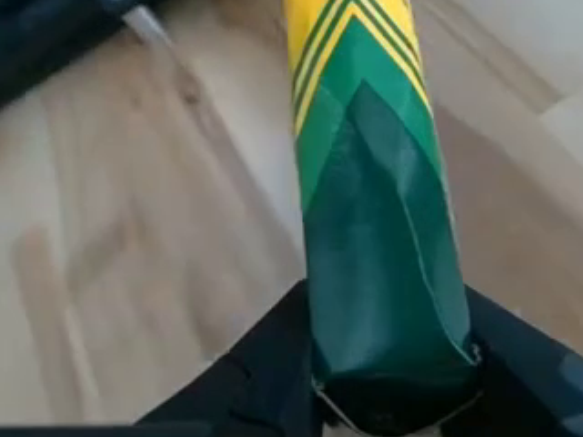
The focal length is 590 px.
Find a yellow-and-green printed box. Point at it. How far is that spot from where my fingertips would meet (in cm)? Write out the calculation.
Where the fingertips would meet: at (385, 304), depth ≈ 10.9 cm
Yellow-and-green printed box: at (354, 73), depth ≈ 9.2 cm
Ahead = object depth − fingertip depth = 9.2 − 10.9 = -1.7 cm
Right of the fingertips ≈ -0.6 cm
Down from the fingertips ≈ -3.9 cm
Straight-line distance = √(ahead² + right² + down²) = √((-1.7)² + (-0.6)² + (-3.9)²) = 4.3 cm
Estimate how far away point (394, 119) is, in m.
0.088
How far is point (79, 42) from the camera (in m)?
0.282
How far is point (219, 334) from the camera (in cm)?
19.0
